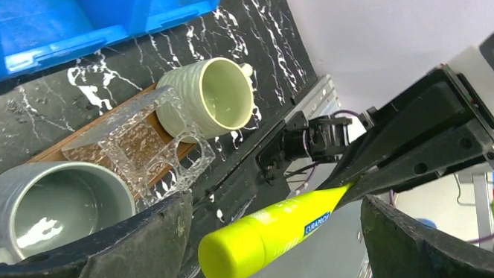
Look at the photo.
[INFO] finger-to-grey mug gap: 269 mm
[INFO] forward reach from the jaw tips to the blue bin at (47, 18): 254 mm
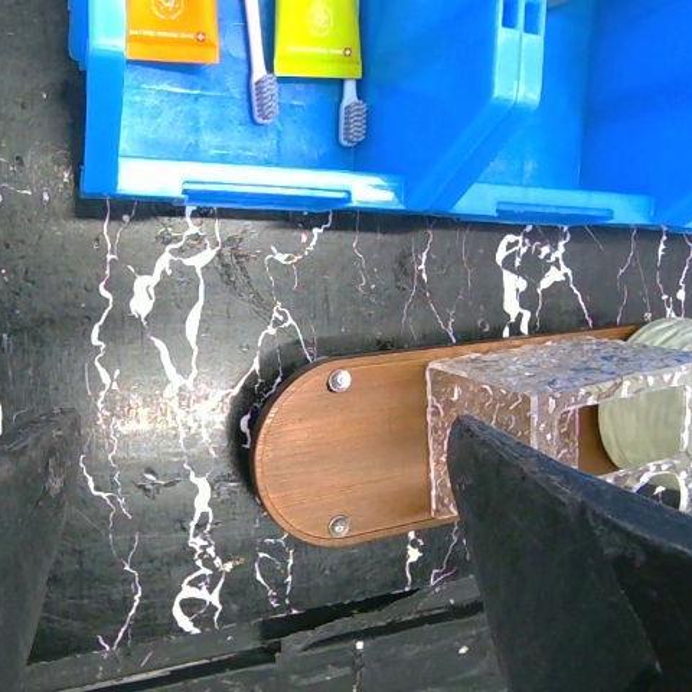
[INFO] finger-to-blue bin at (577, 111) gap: 330 mm
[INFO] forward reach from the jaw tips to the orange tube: 202 mm
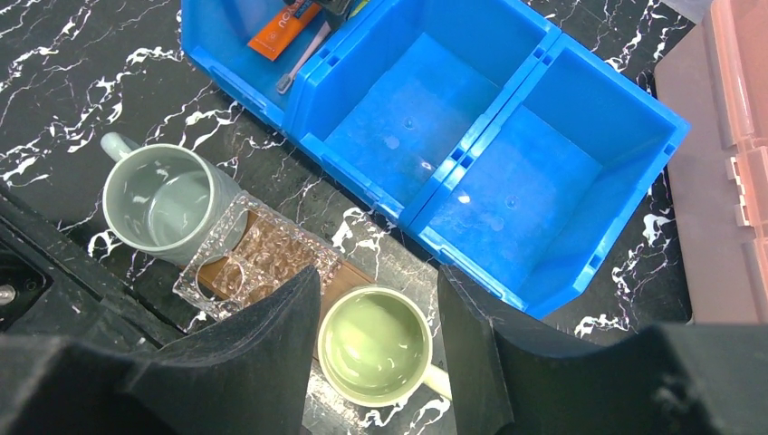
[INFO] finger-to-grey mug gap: 323 mm
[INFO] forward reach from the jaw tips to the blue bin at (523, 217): 211 mm
